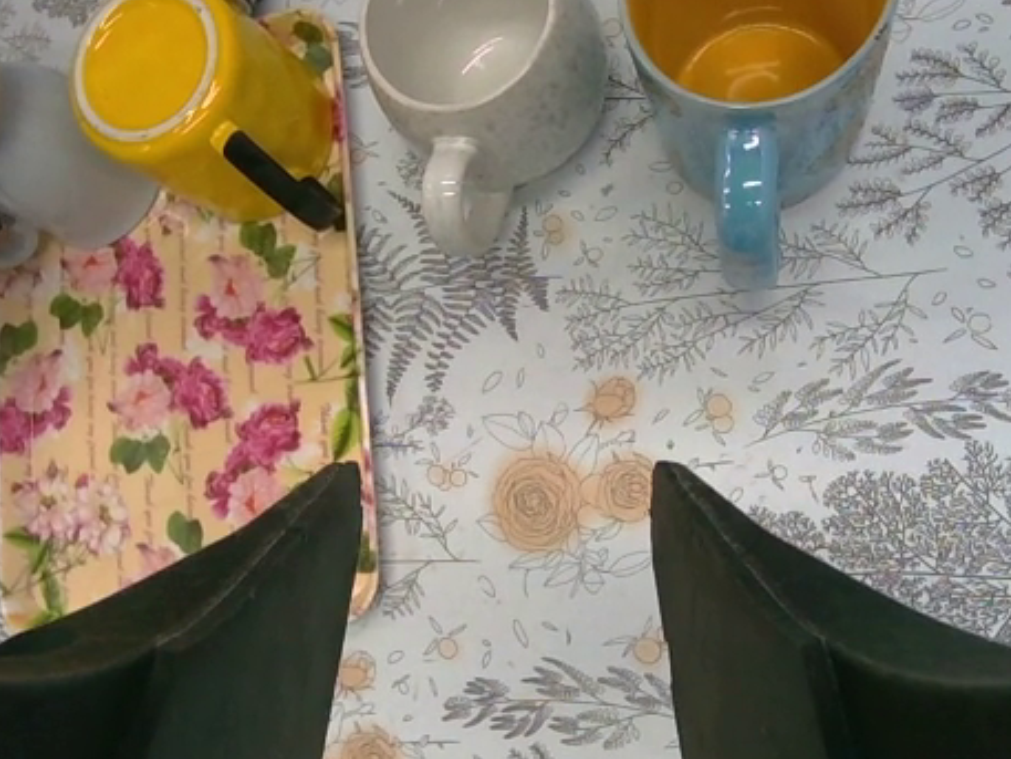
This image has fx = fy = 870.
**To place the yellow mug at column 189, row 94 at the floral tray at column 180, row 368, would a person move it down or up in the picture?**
down

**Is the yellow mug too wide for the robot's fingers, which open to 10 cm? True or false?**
false

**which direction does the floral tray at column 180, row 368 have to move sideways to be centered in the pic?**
right

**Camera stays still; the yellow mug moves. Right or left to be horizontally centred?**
right

